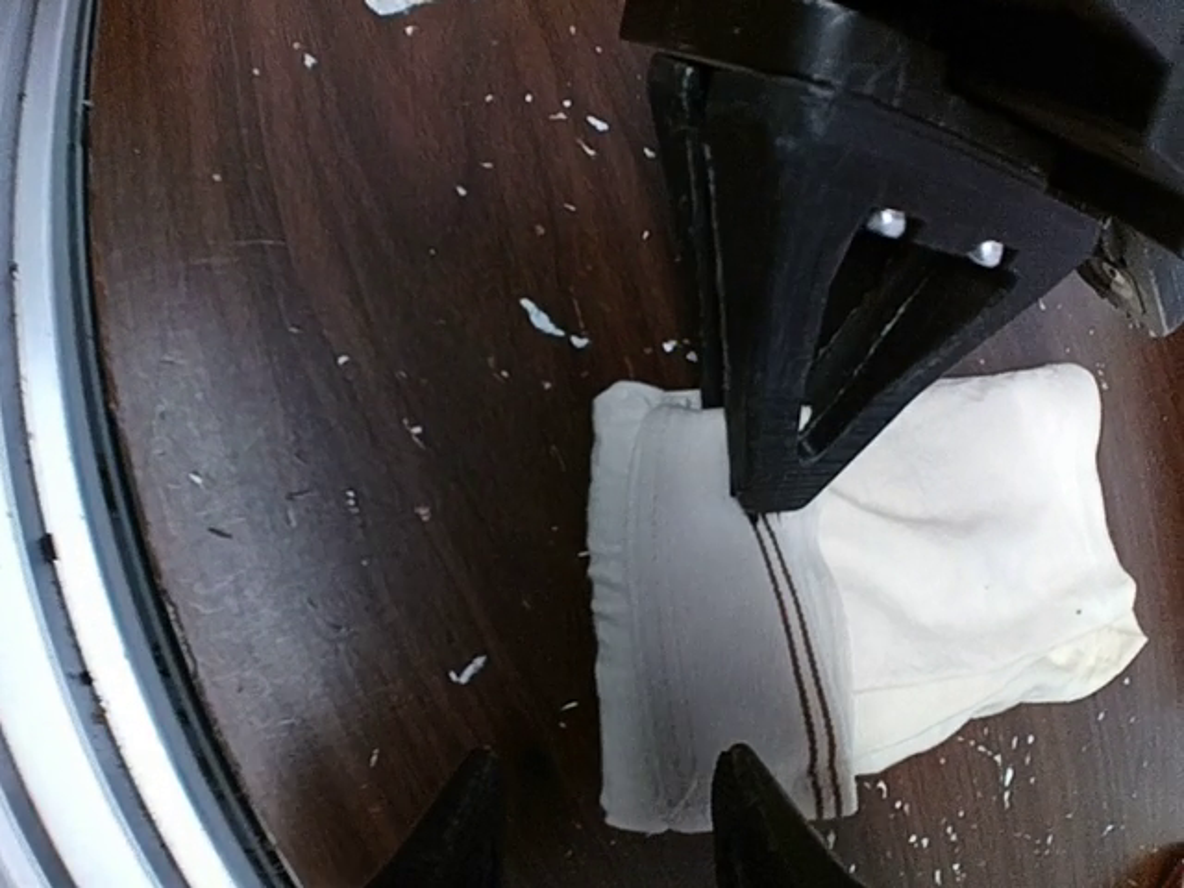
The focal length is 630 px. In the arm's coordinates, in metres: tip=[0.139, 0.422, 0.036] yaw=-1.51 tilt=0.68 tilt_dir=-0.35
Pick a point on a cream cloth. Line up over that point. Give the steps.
Cream cloth: at (959, 591)
Where the gripper would land: (566, 736)
Gap right in the image ≈ 0.095 m
Gap up in the image ≈ 0.024 m
Image right, in the arm's axes = (cos(yaw), sin(yaw)) = (cos(-1.51), sin(-1.51)) = (0.061, -0.998)
Image up, in the arm's axes = (-sin(yaw), cos(yaw)) = (0.998, 0.061)
Move = gap right × image right + gap up × image up = 0.095 × (0.061, -0.998) + 0.024 × (0.998, 0.061) = (0.030, -0.093) m
New position = tip + move = (0.139, 0.422) + (0.030, -0.093) = (0.169, 0.329) m
Distance to move = √(0.030² + (-0.093)²) = 0.098 m
Already lined up (within 0.02 m)? 0.098 ≥ 0.02, so no
